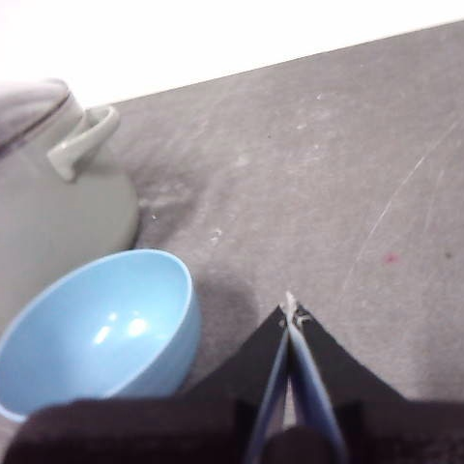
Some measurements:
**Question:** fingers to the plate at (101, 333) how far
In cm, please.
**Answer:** approx. 21.4 cm

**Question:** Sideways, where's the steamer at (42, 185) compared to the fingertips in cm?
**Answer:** left 17.0 cm

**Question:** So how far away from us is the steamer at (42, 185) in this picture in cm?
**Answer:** approx. 30.0 cm

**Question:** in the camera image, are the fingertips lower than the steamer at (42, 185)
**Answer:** yes

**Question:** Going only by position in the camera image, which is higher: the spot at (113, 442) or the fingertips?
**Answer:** the fingertips

